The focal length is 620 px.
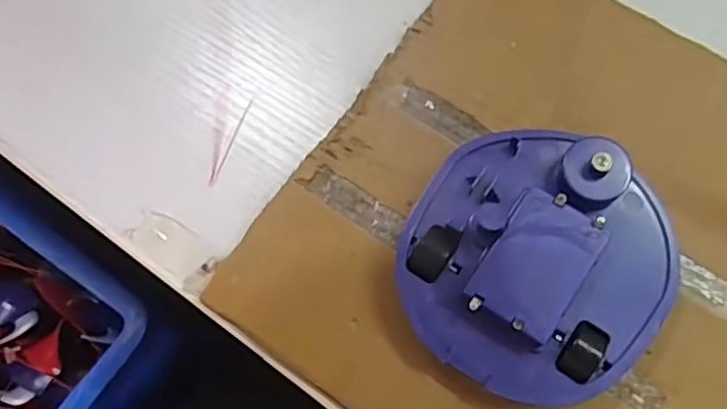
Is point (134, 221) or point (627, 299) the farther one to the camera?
point (134, 221)

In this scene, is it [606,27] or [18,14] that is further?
[18,14]

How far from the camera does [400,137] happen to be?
0.942ft

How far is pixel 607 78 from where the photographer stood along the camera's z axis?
0.907 ft

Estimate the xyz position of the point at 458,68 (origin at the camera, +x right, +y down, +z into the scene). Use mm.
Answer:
(44, -63, 289)

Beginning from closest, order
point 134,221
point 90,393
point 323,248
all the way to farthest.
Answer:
point 323,248 < point 134,221 < point 90,393

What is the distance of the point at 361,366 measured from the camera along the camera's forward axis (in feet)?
0.855

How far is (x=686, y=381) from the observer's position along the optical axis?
24.6 centimetres

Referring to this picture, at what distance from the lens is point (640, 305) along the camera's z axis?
24.1 centimetres

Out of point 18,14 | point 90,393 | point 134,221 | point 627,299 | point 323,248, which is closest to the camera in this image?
point 627,299

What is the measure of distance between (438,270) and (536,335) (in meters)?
0.046

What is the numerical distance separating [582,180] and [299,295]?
0.125 m

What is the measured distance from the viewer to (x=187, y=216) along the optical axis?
29.0cm

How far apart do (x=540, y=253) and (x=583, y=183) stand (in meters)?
0.034

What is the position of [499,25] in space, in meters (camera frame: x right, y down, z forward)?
(0.063, -0.082, 0.287)

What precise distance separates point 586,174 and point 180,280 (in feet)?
0.590

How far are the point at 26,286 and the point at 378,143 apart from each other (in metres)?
0.401

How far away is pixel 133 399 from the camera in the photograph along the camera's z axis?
0.452 meters

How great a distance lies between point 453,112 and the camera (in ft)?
0.944

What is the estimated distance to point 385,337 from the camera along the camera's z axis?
0.265 meters

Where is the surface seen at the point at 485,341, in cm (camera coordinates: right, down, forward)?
(4.8, 5.4, 24.3)

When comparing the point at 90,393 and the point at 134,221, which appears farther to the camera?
the point at 90,393

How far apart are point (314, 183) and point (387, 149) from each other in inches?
1.43
